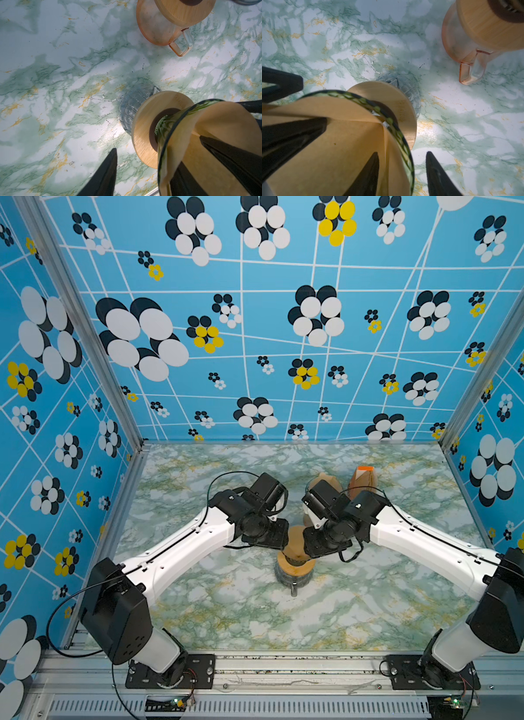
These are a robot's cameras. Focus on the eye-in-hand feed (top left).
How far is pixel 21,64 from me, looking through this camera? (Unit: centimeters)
19.3cm.
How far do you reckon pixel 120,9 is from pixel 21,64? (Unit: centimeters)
19.0cm.
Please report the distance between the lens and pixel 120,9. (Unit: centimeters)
20.4cm.
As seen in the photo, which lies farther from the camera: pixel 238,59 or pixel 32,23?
Pixel 238,59.
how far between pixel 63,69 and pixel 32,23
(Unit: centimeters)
7.6cm.
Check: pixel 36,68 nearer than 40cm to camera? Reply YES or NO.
YES.
